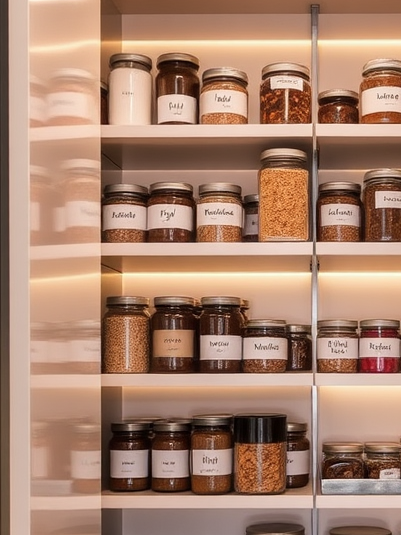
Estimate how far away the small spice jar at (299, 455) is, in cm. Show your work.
Endpoints: (298, 423), (298, 488)
True size: about 12.9 cm
Size in pixels = 488 - 423 = 65 px
Focal length: about 1010 px
Distance from the camera = focal length * true size / size in pixels = 1010 * 12.9 / 65 = 200.4 cm
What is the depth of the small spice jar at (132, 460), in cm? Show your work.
Endpoints: (129, 421), (129, 491)
True size: about 13.4 cm
Size in pixels = 491 - 421 = 70 px
Distance from the camera = focal length * true size / size in pixels = 1010 * 13.4 / 70 = 193.3 cm
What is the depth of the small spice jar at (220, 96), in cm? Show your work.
Endpoints: (223, 67), (223, 124)
True size: about 10.7 cm
Size in pixels = 124 - 67 = 57 px
Distance from the camera = focal length * true size / size in pixels = 1010 * 10.7 / 57 = 189.6 cm
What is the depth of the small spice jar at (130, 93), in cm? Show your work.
Endpoints: (130, 53), (130, 125)
True size: about 13.5 cm
Size in pixels = 125 - 53 = 72 px
Distance from the camera = focal length * true size / size in pixels = 1010 * 13.5 / 72 = 189.4 cm
